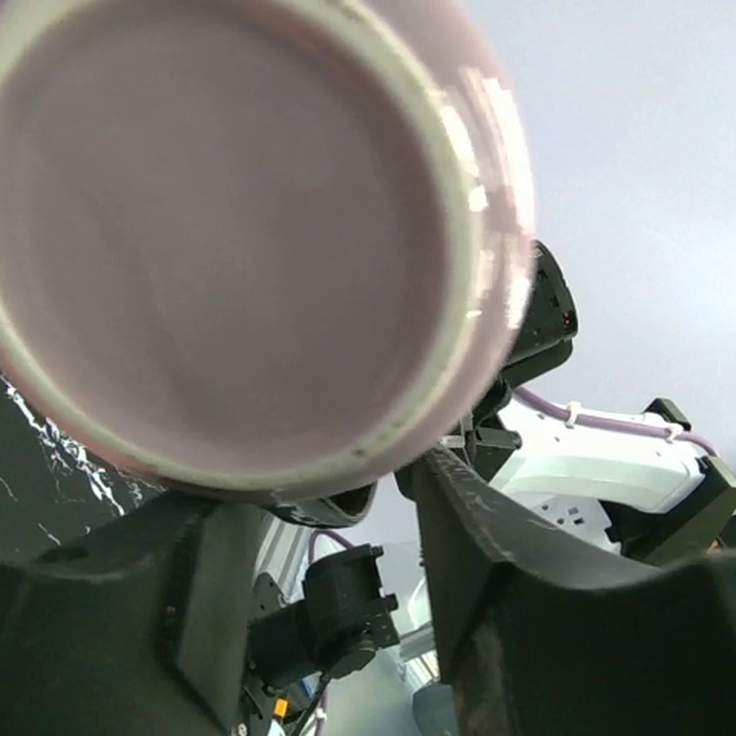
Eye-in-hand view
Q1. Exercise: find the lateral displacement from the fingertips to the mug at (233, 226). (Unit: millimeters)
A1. left 13

